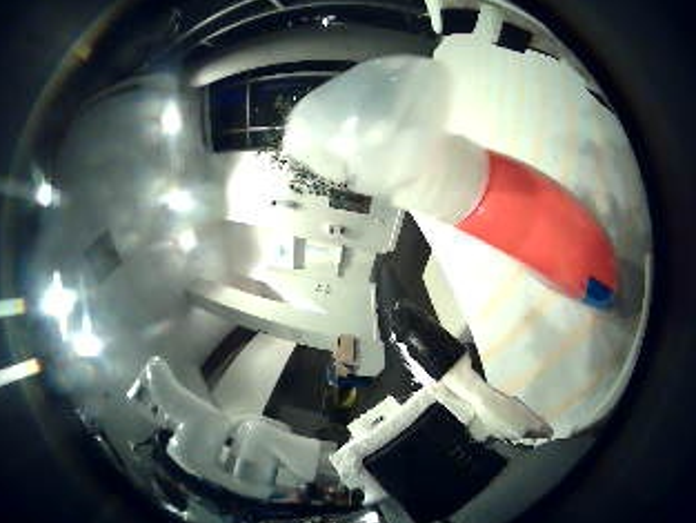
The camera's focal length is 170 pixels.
Kindly provide the distance between the surface at (368, 341) and the surface at (236, 294).
A) 2.04 m
B) 2.95 m
B)
which is nearer, the surface at (359, 339) or the surface at (230, 225)
A) the surface at (359, 339)
B) the surface at (230, 225)
A)
What depth would a depth sensor at the camera report for the surface at (299, 243)?
A) 1.48 m
B) 3.64 m
C) 2.32 m
D) 0.95 m
B)
I want to know how far the surface at (368, 341) is from the camera.
A) 0.69 m
B) 1.72 m
C) 1.09 m
D) 2.73 m
D)
Let me know the depth of the surface at (267, 326).
A) 3.13 m
B) 1.44 m
A)
How long would a straight line from the surface at (299, 243) to the surface at (267, 326) be?
A) 3.19 m
B) 1.87 m
C) 5.45 m
B)
How far does the surface at (236, 294) lie from the point of view of this shot?
A) 3.34 m
B) 5.53 m
A)
